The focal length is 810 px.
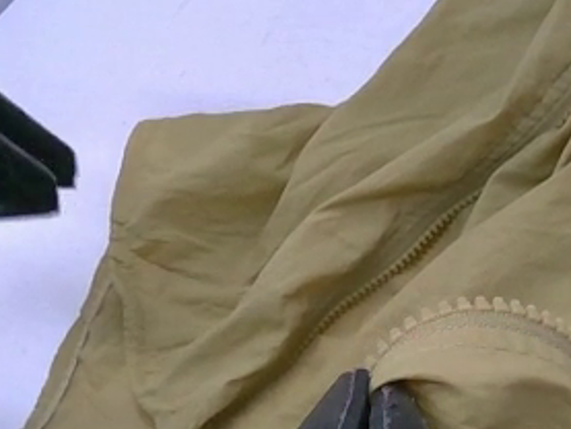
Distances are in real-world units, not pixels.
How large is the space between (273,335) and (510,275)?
0.348 feet

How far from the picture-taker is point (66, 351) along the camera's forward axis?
0.436m

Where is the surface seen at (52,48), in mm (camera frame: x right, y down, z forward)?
(-187, -133, 712)

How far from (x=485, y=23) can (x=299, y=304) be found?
15.0 centimetres

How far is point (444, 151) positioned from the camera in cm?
32.2

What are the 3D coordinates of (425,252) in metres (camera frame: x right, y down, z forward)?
(0.058, 0.016, 0.332)

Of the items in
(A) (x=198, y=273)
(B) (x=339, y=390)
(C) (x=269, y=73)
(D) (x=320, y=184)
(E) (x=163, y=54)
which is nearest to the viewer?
(B) (x=339, y=390)

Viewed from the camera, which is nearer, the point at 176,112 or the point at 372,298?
the point at 372,298

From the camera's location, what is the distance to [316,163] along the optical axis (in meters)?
0.385

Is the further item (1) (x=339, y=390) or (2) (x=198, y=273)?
(2) (x=198, y=273)

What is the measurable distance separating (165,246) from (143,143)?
0.211 ft

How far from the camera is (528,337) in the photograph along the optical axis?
5.50 inches

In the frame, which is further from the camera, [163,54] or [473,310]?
[163,54]

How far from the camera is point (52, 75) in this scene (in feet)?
2.226

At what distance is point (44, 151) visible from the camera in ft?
1.038

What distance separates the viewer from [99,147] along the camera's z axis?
1.859 feet

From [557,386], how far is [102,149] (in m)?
0.468

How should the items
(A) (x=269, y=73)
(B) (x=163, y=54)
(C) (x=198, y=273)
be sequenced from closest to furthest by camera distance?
(C) (x=198, y=273), (A) (x=269, y=73), (B) (x=163, y=54)

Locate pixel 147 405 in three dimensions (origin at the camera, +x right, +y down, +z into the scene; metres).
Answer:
(-0.062, 0.087, 0.372)

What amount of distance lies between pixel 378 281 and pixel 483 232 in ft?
0.191

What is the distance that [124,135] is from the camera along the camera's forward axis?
0.560 m

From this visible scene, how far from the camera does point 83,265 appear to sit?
1.595 ft

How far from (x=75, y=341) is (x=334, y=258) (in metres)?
0.168
